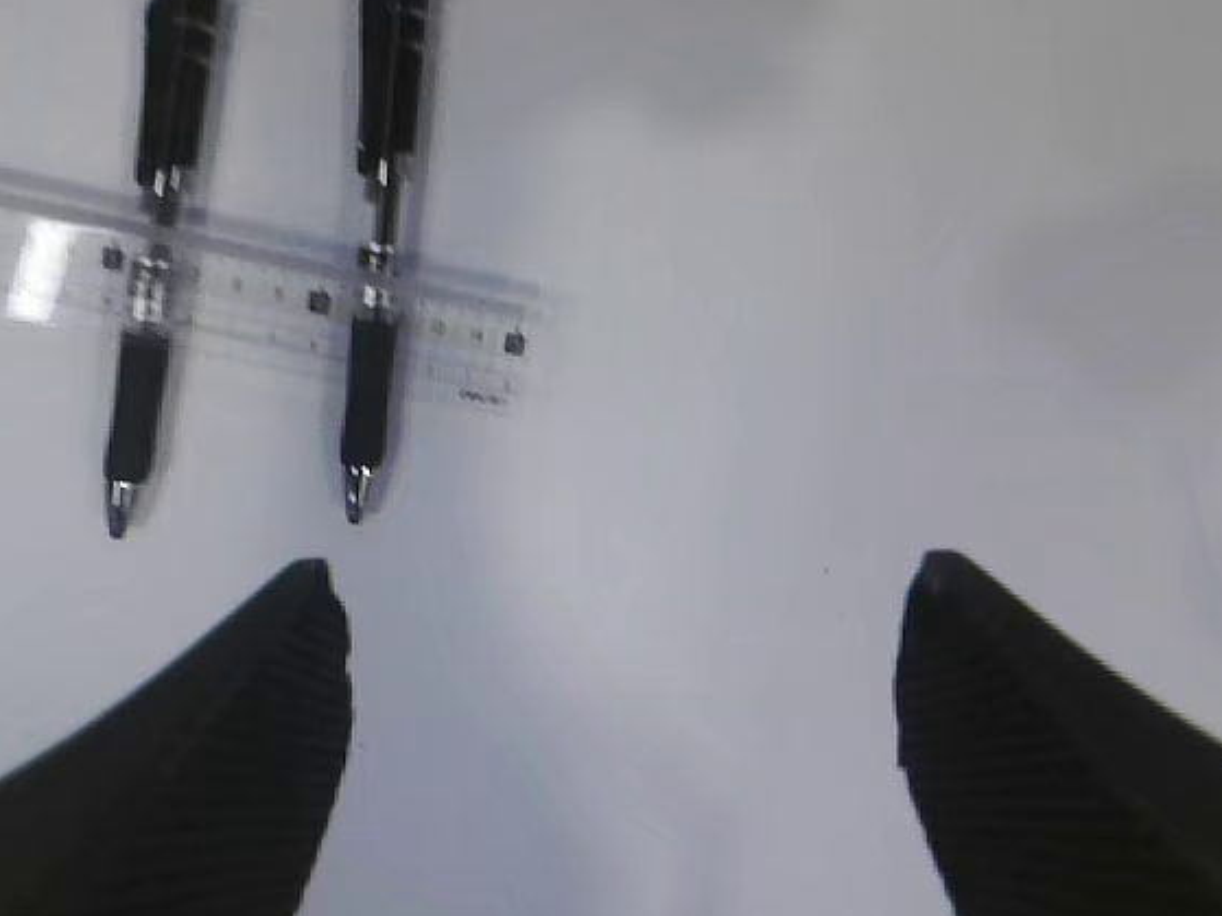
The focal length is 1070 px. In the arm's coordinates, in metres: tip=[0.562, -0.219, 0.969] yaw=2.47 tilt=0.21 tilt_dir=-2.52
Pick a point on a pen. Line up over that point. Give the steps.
Pen: at (394, 3)
Going straight down, the gripper lands at: (568, 317)
Offset right in the image ≈ -0.042 m
Offset up in the image ≈ 0.079 m
Image right, in the arm's axes = (cos(yaw), sin(yaw)) = (cos(2.47), sin(2.47)) = (-0.783, 0.622)
Image up, in the arm's axes = (-sin(yaw), cos(yaw)) = (-0.622, -0.783)
Move = offset right × image right + offset up × image up = -0.042 × (-0.783, 0.622) + 0.079 × (-0.622, -0.783) = (-0.016, -0.088) m
Goal = tip + move = (0.562, -0.219) + (-0.016, -0.088) = (0.546, -0.307) m
Length of the move = √((-0.016)² + (-0.088)²) = 0.089 m
Lined up to begin with (within 0.02 m)? 0.089 ≥ 0.02, so no
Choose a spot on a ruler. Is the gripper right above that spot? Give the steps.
Ruler: at (25, 243)
Going straight down, the gripper lands at: (568, 317)
Offset right in the image ≈ -0.136 m
Offset up in the image ≈ 0.021 m
Image right, in the arm's axes = (cos(yaw), sin(yaw)) = (cos(2.47), sin(2.47)) = (-0.783, 0.622)
Image up, in the arm's axes = (-sin(yaw), cos(yaw)) = (-0.622, -0.783)
Move = offset right × image right + offset up × image up = -0.136 × (-0.783, 0.622) + 0.021 × (-0.622, -0.783) = (0.093, -0.101) m
Goal = tip + move = (0.562, -0.219) + (0.093, -0.101) = (0.655, -0.320) m
Length of the move = √(0.093² + (-0.101)²) = 0.137 m
Lined up (within 0.02 m)? 0.137 ≥ 0.02, so no
